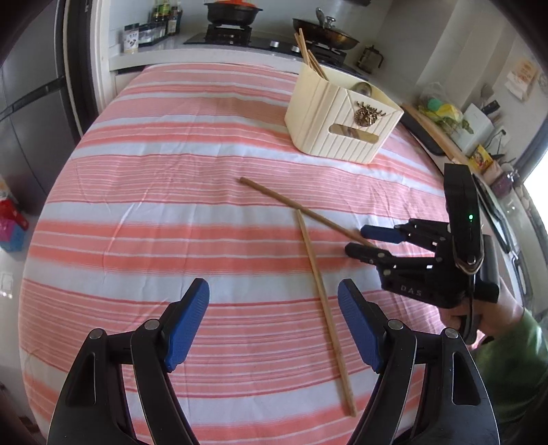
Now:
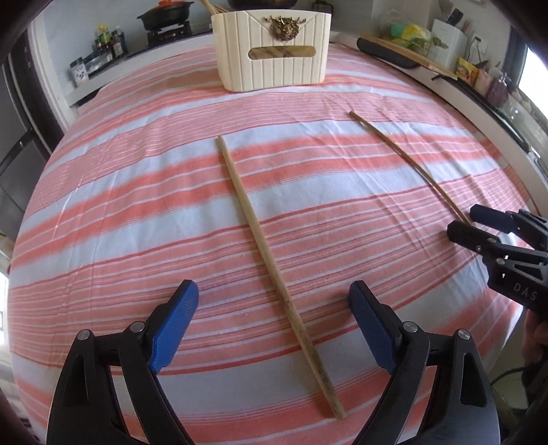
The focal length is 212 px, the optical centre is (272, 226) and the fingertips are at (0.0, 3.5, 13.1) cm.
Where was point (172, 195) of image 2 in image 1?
[261, 259]
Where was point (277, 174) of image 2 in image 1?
[338, 263]
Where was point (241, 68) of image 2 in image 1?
[318, 135]
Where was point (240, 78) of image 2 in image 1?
[312, 143]
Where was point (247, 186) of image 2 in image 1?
[320, 268]
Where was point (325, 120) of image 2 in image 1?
[370, 214]
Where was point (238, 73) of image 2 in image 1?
[314, 138]
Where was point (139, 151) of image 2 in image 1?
[217, 191]
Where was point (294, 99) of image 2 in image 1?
[350, 182]
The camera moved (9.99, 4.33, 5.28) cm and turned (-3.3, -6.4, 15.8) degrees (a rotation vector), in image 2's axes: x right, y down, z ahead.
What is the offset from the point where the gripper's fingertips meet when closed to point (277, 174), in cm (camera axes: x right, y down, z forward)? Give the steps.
Same point in image 1: (338, 263)
Lens distortion: small
With the camera's turn undone = (338, 263) rotated by (3.3, 6.4, -15.8) degrees = (371, 229)
Shift in x = 371 - 277 = 94 px
Pixels from centre = 371 - 272 = 99 px
Depth = (focal length · move right - pixels from centre · move ahead) / shift = (212 · 9.99 - 99 · 5.28) / 94 = (2117.88 - 522.72) / 94 = 1595.16 / 94 = 17.0 cm
Right of the camera ≈ 0.5 cm
Down from the camera ≈ -4.3 cm
From the fingertips = (right, down, depth) - fingertips = (0.5, -4.3, 17.0) - (0.0, 3.5, 13.1) = (0.5, -7.8, 3.9) cm
Would closing now pinch that exact spot? no
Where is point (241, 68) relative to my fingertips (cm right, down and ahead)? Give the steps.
Same point in image 1: (318, 135)
Lens distortion: too large to triangulate
Estimated depth ≈ 22.4 cm
Right of the camera ≈ -4.2 cm
Down from the camera ≈ -21.3 cm
From the fingertips = (right, down, depth) - fingertips = (-4.2, -21.3, 22.4) - (0.0, 3.5, 13.1) = (-4.2, -24.8, 9.3) cm
Would closing now pinch that exact spot? no
